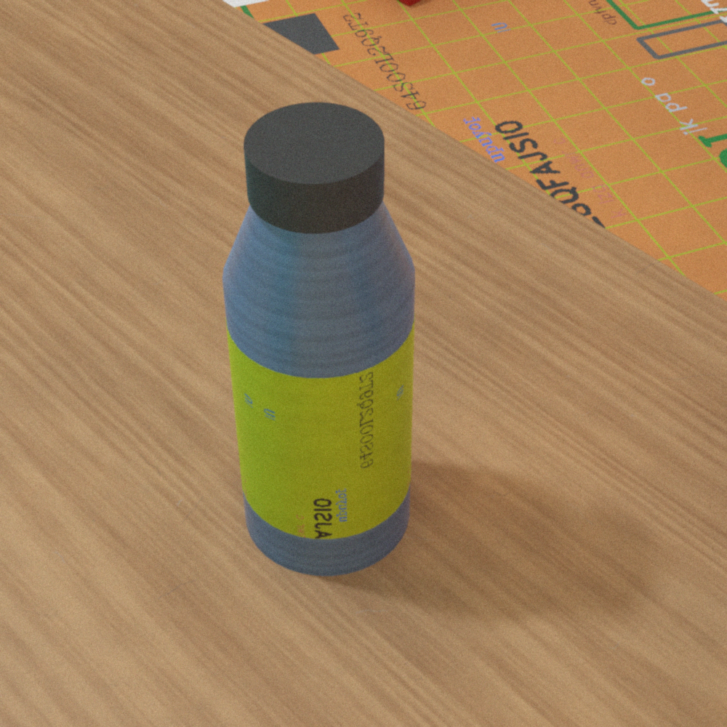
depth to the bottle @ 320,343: 32 cm.
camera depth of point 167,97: 54 cm.
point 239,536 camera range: 38 cm.
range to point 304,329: 32 cm.
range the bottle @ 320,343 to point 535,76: 26 cm.
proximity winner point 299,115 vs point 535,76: Point 299,115.
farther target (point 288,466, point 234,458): Point 234,458.
